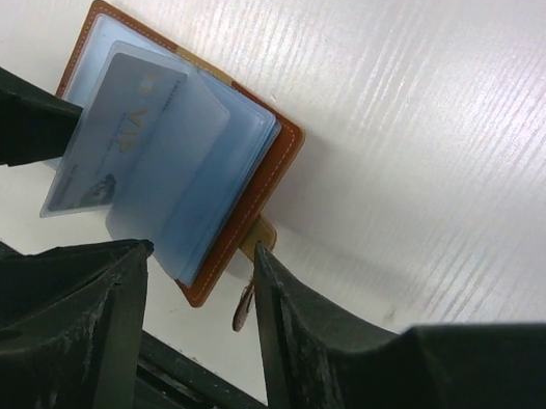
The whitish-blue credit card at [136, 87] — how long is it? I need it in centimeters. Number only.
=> 9.0
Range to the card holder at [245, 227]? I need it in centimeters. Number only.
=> 20.8
